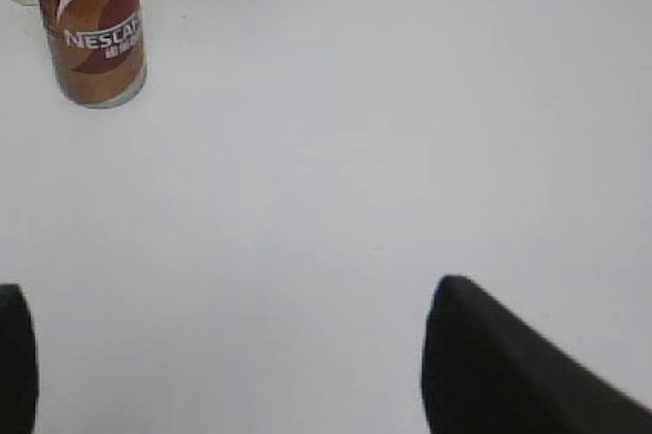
how far ahead of the gripper tips is the bottle @ (x=91, y=0) along its axis
A rough figure will do. around 12 inches
Does the extended centerline of the gripper come within 2 inches of the bottle @ (x=91, y=0)? Return a boolean. false
